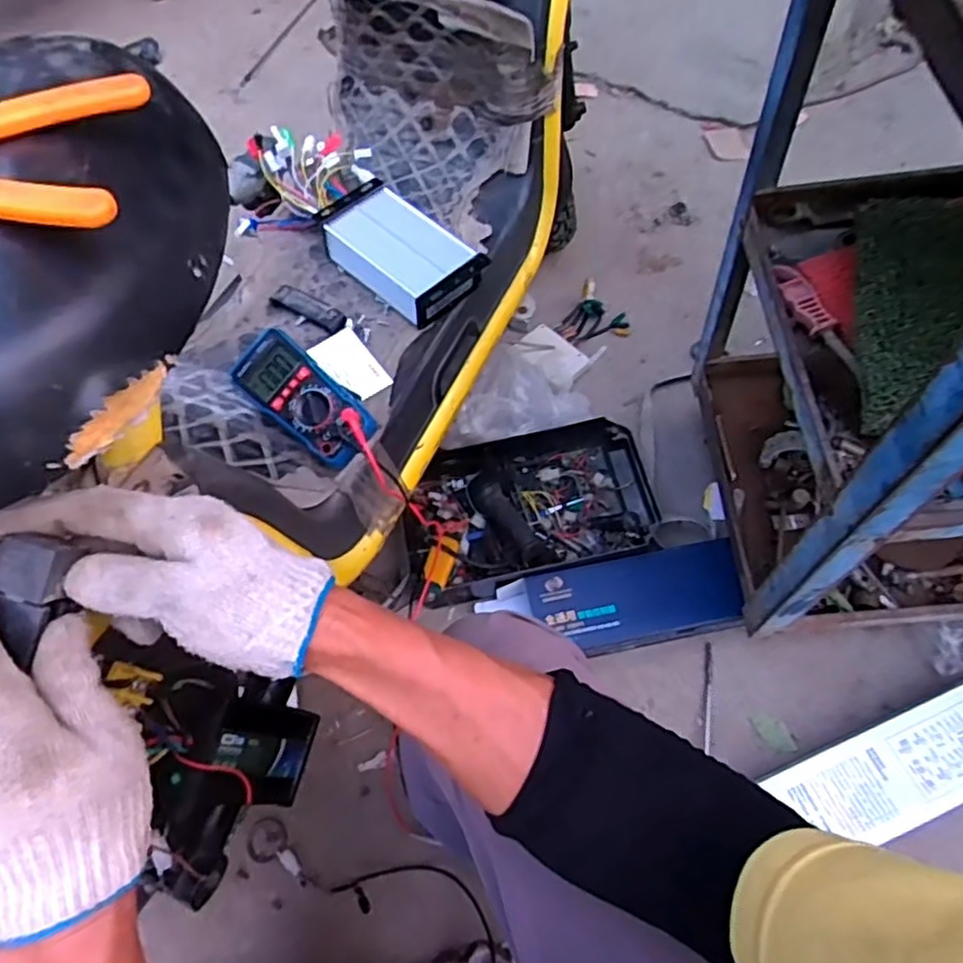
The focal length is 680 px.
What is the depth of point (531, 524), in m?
0.954
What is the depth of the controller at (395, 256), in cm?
75.6
